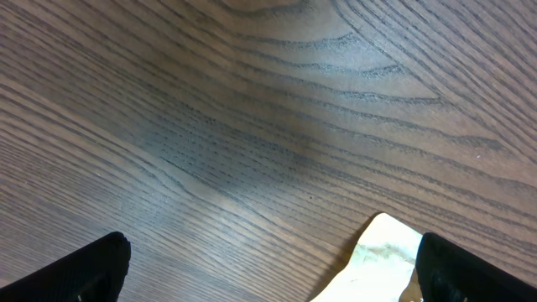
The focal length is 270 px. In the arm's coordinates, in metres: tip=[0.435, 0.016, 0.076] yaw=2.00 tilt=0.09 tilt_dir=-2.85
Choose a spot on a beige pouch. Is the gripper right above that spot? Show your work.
Beige pouch: pixel (382, 251)
Going straight down, the gripper lands at: (267, 156)
Gap right in the picture ≈ 0.082 m
Gap up in the picture ≈ -0.068 m
Picture right, in the arm's axes = (cos(yaw), sin(yaw)) = (cos(2.00), sin(2.00)) = (-0.416, 0.909)
Picture up, in the arm's axes = (-sin(yaw), cos(yaw)) = (-0.909, -0.416)
Move = gap right × picture right + gap up × picture up = 0.082 × (-0.416, 0.909) + (-0.068) × (-0.909, -0.416) = (0.028, 0.103) m
New position = tip + move = (0.435, 0.016) + (0.028, 0.103) = (0.463, 0.119) m
Length of the move = √(0.028² + 0.103²) = 0.107 m
Lined up (within 0.02 m)? 0.107 ≥ 0.02, so no
